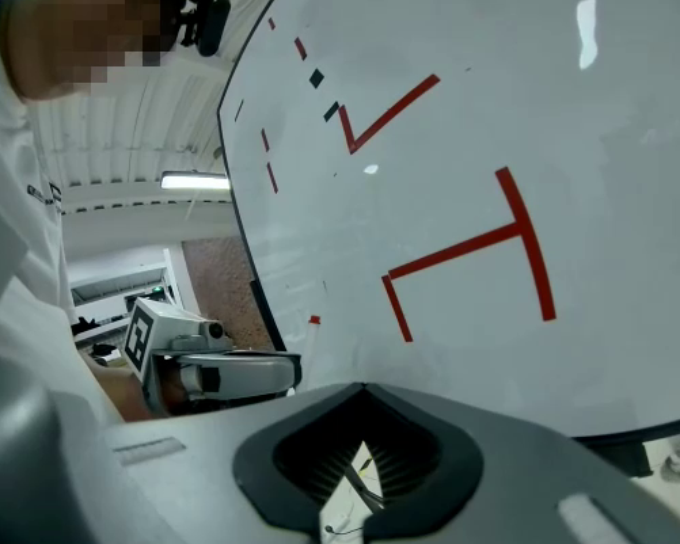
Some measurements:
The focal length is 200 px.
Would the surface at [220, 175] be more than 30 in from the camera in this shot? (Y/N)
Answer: Y.
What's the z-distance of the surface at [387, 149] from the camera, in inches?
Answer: ~7.1 in.
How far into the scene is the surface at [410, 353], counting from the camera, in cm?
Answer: ~21.8 cm.
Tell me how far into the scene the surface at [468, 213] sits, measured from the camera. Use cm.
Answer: ~14.2 cm.
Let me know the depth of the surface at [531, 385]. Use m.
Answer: ~0.122 m.
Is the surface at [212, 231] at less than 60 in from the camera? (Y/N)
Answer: N.
